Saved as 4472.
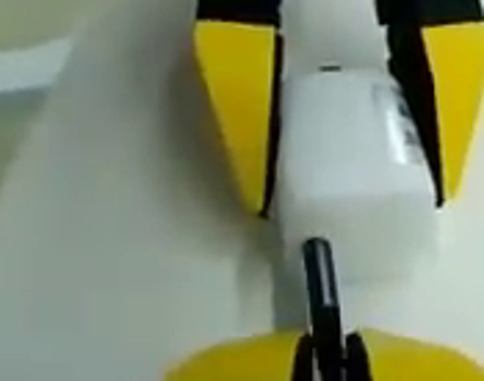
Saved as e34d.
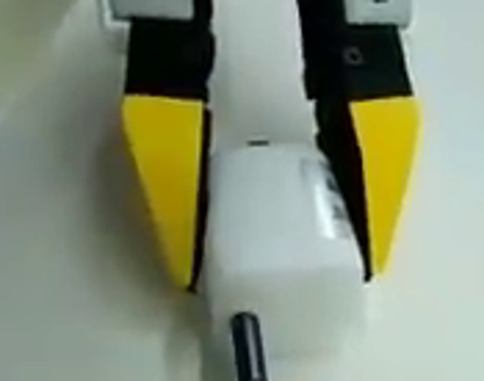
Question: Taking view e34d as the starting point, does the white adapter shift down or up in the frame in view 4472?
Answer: up

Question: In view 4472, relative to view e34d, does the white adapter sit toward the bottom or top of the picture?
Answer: top

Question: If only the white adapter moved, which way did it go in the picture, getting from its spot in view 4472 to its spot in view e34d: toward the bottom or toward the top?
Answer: toward the bottom

